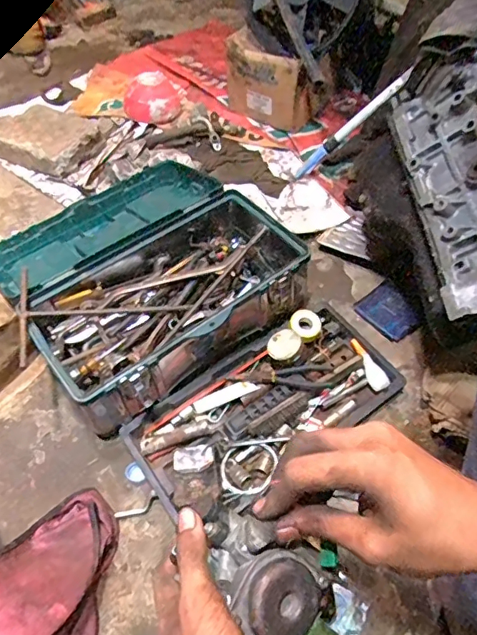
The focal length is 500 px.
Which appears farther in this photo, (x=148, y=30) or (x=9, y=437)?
(x=148, y=30)

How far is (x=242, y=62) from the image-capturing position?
1.13m

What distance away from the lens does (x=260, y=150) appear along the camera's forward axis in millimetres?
1190

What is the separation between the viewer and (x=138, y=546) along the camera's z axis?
2.338 feet

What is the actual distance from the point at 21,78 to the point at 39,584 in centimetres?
126.7

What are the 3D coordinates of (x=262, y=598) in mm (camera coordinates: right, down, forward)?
(14, 170, 300)

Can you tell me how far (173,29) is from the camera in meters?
1.49

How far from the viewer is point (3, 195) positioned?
44.28 inches

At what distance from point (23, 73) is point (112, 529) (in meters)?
1.22

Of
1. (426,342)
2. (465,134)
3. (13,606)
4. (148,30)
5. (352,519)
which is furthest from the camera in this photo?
(148,30)

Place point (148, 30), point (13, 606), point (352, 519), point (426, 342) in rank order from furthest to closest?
point (148, 30)
point (426, 342)
point (13, 606)
point (352, 519)

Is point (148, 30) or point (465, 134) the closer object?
point (465, 134)

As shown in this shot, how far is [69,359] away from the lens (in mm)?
831

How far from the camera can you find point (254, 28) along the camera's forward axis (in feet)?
3.83

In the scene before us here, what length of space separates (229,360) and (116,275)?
0.26 meters

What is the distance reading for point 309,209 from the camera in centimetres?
108.4

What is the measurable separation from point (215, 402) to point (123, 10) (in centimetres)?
139.5

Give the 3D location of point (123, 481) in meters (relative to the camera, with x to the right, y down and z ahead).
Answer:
(-0.177, 0.252, 0.761)

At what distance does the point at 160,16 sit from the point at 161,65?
10.89 inches

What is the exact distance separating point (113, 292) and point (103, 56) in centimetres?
91.8

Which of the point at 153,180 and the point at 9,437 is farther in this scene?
the point at 153,180

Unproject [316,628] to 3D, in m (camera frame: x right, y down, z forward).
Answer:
(0.099, 0.393, 0.626)

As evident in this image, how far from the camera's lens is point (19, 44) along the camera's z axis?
1350 millimetres
